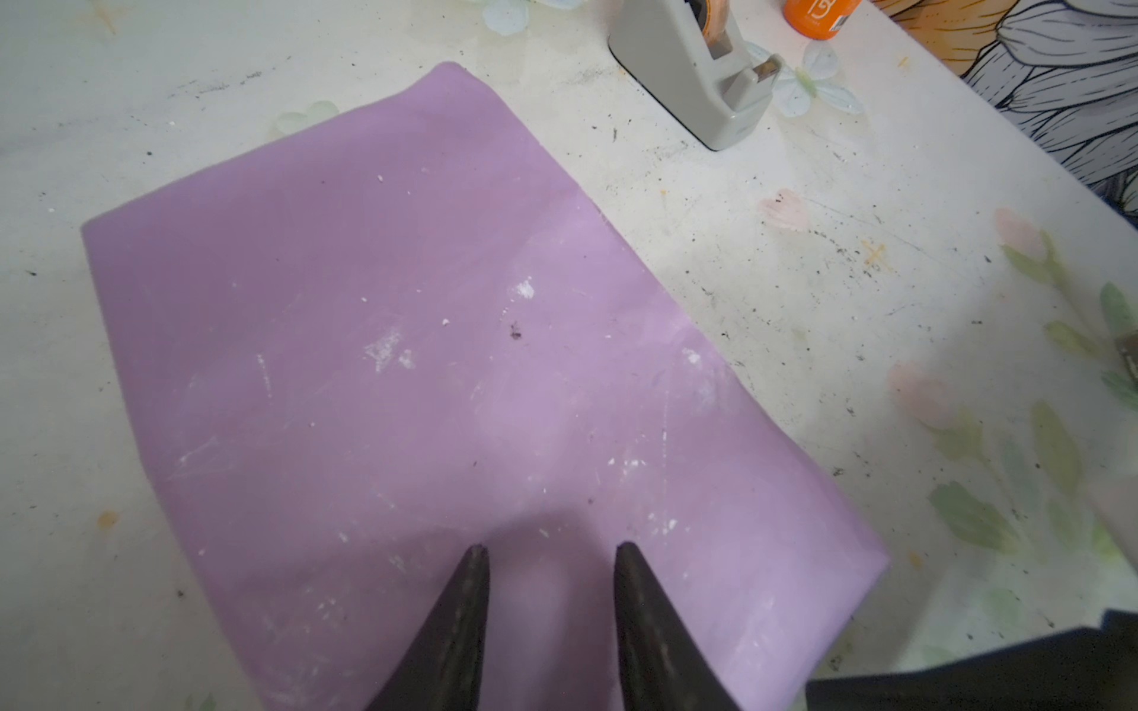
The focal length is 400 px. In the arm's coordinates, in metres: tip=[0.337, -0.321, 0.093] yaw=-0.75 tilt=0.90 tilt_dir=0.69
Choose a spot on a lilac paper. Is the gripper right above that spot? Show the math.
Lilac paper: pixel (400, 308)
Where the gripper would land: (550, 573)
Gap right in the image ≈ -0.043 m
Gap up in the image ≈ 0.064 m
Image right, in the arm's axes = (cos(yaw), sin(yaw)) = (cos(-0.75), sin(-0.75)) = (0.732, -0.682)
Image up, in the arm's axes = (-sin(yaw), cos(yaw)) = (0.682, 0.732)
Move = gap right × image right + gap up × image up = -0.043 × (0.732, -0.682) + 0.064 × (0.682, 0.732) = (0.012, 0.076) m
Target = tip + move = (0.337, -0.321) + (0.012, 0.076) = (0.349, -0.245) m
Distance to move = √(0.012² + 0.076²) = 0.077 m
Lined up (within 0.02 m)? 0.077 ≥ 0.02, so no
